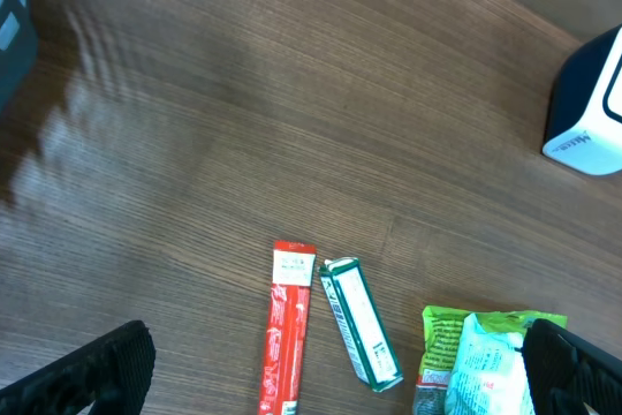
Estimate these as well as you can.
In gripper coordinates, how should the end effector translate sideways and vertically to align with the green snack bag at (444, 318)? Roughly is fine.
9 cm right, 14 cm down
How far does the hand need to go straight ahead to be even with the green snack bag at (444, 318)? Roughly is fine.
17 cm
